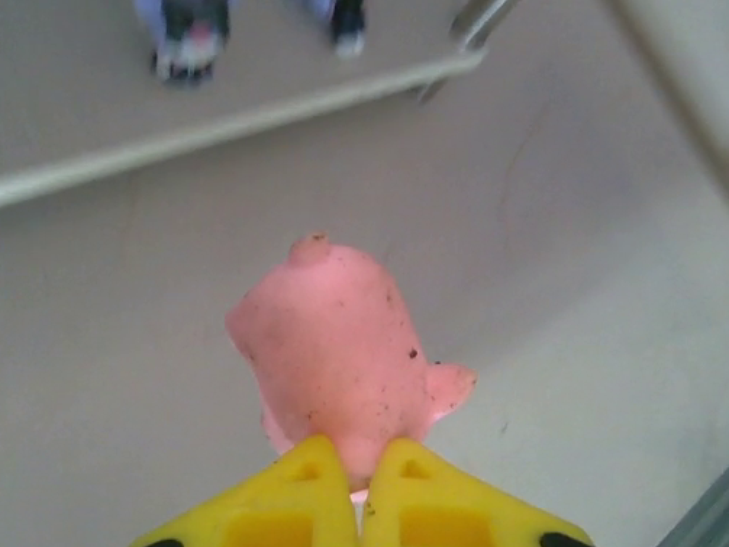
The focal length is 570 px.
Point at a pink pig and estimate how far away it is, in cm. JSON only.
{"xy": [325, 332], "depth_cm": 9.8}
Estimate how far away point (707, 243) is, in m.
0.549
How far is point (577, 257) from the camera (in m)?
0.467
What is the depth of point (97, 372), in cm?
29.1
